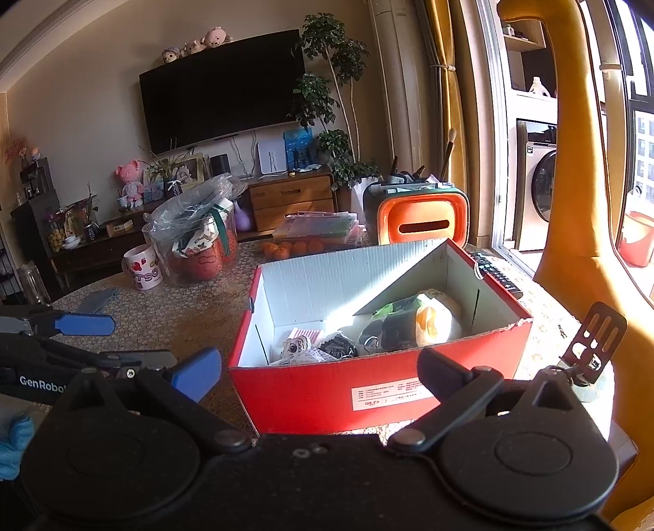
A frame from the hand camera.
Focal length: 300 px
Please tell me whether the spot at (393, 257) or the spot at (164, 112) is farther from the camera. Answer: the spot at (164, 112)
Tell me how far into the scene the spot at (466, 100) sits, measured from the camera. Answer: ~1.32 metres
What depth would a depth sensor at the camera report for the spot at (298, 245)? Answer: ~0.70 metres
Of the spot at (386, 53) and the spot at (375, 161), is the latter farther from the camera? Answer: yes
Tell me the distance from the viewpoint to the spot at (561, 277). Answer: ~0.53 metres
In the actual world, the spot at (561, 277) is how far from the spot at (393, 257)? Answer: ~0.46 metres
